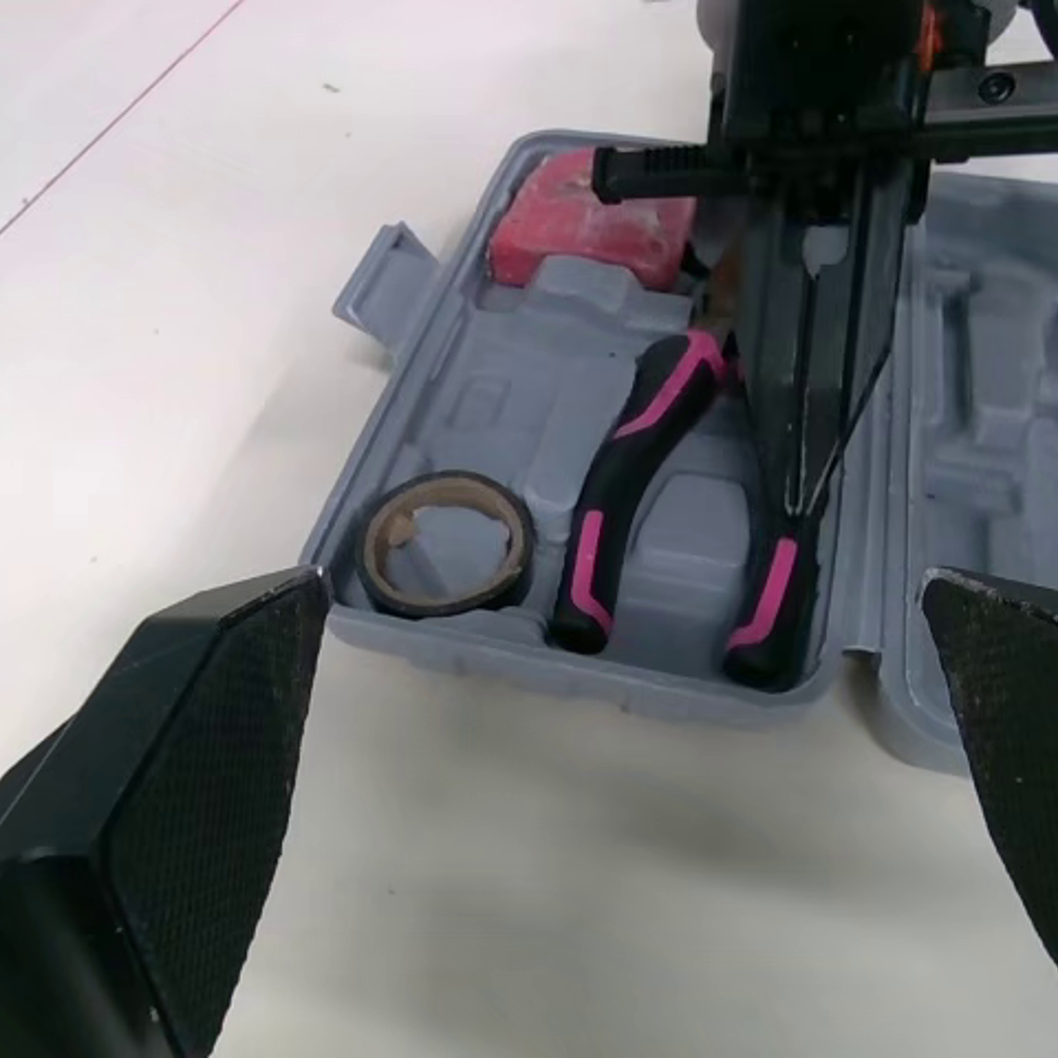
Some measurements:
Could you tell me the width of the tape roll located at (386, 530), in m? From the image, the width of the tape roll located at (386, 530) is estimated at 0.042 metres.
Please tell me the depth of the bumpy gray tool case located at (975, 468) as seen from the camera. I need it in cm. The depth of the bumpy gray tool case located at (975, 468) is 21.8 centimetres.
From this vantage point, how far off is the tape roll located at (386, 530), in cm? Measured from the camera, the tape roll located at (386, 530) is 21.5 centimetres away.
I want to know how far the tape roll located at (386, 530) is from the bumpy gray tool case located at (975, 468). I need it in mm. The straight-line distance between the tape roll located at (386, 530) and the bumpy gray tool case located at (975, 468) is 149 millimetres.
